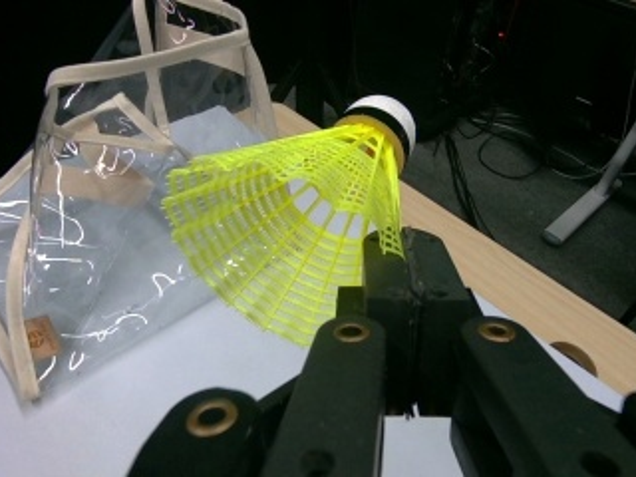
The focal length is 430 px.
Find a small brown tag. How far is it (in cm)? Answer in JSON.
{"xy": [42, 338], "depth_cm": 32.0}
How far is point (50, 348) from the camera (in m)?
0.321
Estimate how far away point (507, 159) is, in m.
1.732
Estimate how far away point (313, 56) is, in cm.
150.7
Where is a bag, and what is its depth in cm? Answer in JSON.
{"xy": [74, 277], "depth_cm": 36.4}
